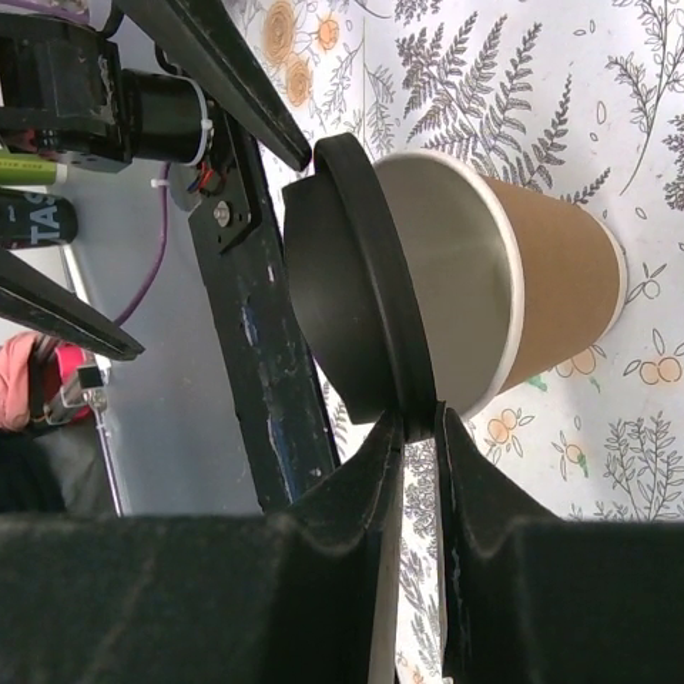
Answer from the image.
**Question:** How far are the tips of the gripper jaws from the cup at (x=516, y=271)?
**Answer:** Approx. 4.7 centimetres

